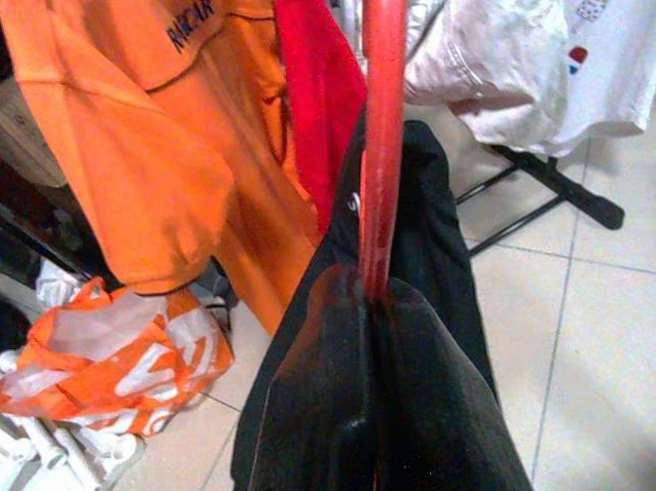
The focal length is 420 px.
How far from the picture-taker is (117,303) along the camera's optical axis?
2.454 feet

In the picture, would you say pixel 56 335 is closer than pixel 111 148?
No

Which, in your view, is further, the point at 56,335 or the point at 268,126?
the point at 56,335

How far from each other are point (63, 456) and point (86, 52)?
836 millimetres

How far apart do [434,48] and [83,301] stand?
2.374ft

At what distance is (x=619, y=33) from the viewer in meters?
0.638

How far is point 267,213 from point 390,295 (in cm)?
48.5

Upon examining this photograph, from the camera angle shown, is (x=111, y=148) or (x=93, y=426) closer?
(x=111, y=148)

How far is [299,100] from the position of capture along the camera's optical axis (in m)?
0.352

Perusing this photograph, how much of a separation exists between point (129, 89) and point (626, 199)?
0.961 meters

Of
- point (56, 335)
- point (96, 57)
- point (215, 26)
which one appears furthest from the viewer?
point (56, 335)

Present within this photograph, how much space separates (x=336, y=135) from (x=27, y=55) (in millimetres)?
246

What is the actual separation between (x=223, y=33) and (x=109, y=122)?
23.4 cm

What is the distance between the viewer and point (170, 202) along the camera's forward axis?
0.398 meters

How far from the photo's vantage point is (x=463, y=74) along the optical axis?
1.559 feet

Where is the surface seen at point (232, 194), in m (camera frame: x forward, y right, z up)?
(0.450, -0.103, 0.055)

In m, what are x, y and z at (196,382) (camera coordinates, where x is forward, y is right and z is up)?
(0.842, -0.266, -0.279)

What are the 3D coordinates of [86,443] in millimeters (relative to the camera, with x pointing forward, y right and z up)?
(870, -507, -417)

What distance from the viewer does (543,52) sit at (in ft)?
1.415

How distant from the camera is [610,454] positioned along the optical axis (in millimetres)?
651

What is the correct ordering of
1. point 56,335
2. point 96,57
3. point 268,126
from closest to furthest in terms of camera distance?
point 96,57 < point 268,126 < point 56,335

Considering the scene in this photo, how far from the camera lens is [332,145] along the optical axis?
0.399 metres

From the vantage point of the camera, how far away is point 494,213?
934 millimetres
